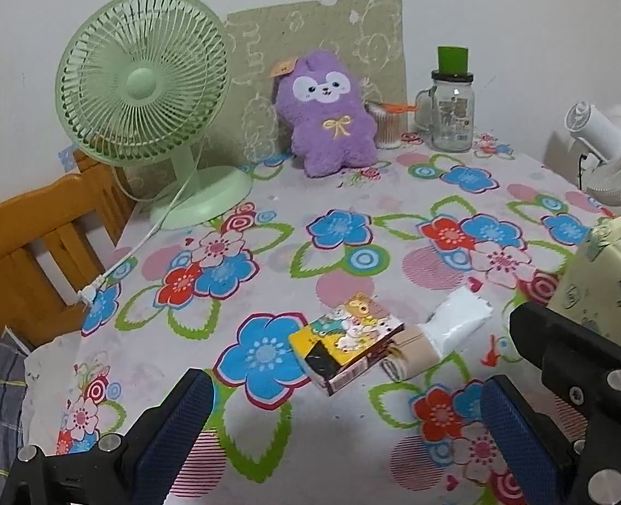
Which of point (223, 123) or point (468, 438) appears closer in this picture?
point (468, 438)

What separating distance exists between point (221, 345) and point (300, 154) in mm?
333

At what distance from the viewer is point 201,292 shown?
0.337 meters

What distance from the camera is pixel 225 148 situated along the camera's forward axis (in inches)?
23.40

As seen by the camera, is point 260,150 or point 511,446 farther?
point 260,150

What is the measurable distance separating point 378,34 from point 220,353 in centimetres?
58.6

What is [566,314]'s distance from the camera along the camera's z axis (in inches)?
7.91

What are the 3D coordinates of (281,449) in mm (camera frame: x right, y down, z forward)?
(-22, 129, 195)

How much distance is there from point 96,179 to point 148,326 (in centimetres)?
36.2

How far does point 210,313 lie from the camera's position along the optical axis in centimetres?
31.0

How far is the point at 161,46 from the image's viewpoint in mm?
292

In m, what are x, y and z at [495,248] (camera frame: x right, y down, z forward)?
(0.195, -0.007, 0.318)

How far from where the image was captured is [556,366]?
0.063 meters

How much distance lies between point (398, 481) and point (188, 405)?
0.146 metres

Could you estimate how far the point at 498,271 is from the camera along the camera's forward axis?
290 mm

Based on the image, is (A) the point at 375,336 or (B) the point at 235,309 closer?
(A) the point at 375,336

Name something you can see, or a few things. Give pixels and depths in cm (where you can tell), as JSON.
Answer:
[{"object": "white soft packet", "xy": [453, 323], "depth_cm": 22.7}, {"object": "purple plush toy", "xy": [326, 115], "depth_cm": 47.9}, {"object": "small toothpick holder", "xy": [387, 129], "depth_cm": 55.0}, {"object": "wooden chair", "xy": [12, 268]}, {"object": "white fan", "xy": [619, 153], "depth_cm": 52.8}, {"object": "green lid", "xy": [453, 61], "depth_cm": 44.6}]

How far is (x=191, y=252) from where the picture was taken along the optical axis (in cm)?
40.2
